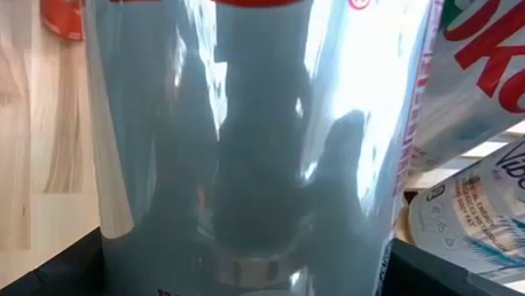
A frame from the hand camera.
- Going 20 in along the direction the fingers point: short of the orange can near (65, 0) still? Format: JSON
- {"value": false}
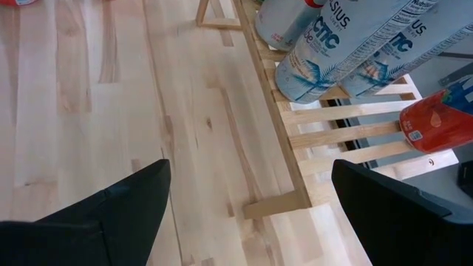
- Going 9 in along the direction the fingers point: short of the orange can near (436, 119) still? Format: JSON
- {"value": false}
